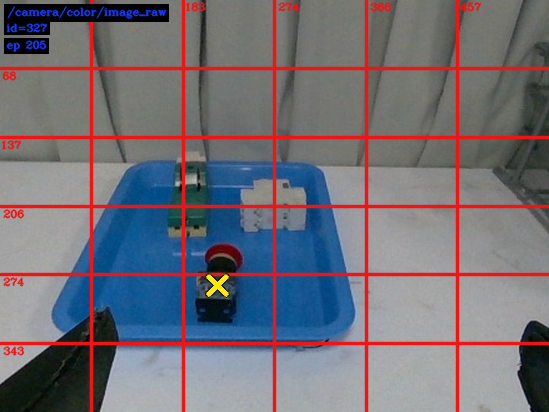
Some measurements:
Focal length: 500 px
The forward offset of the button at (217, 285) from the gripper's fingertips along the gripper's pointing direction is twenty-nine centimetres.
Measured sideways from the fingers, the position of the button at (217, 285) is five centimetres left.
